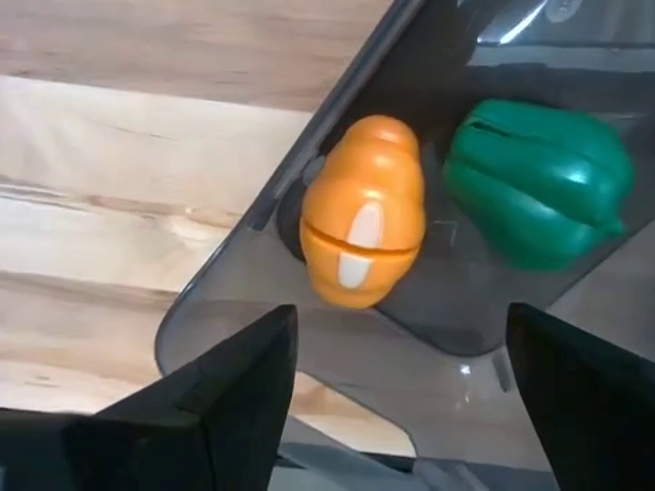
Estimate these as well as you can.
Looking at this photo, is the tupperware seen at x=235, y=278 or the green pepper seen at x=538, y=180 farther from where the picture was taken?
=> tupperware
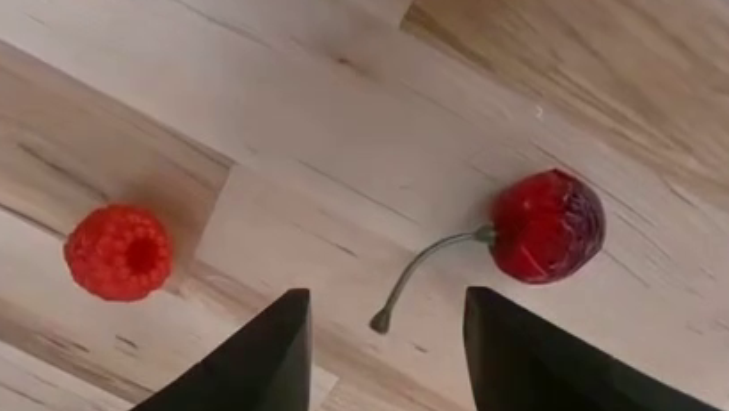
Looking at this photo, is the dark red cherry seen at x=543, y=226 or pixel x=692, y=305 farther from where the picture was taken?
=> pixel x=692, y=305
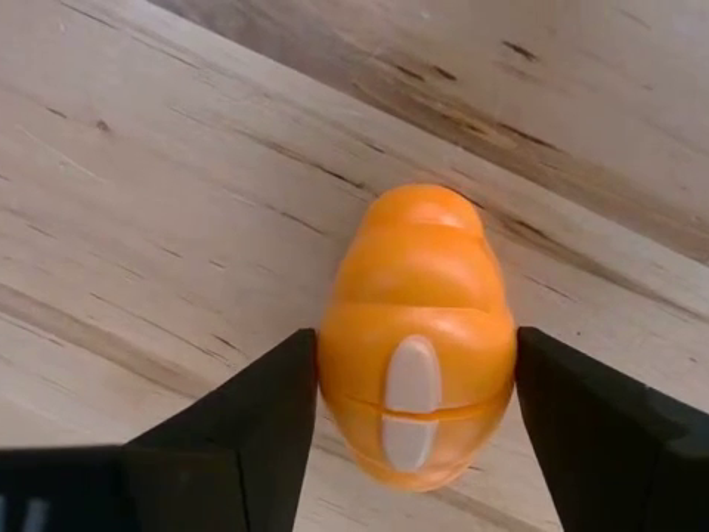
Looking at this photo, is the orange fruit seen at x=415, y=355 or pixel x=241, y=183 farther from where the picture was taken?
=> pixel x=241, y=183
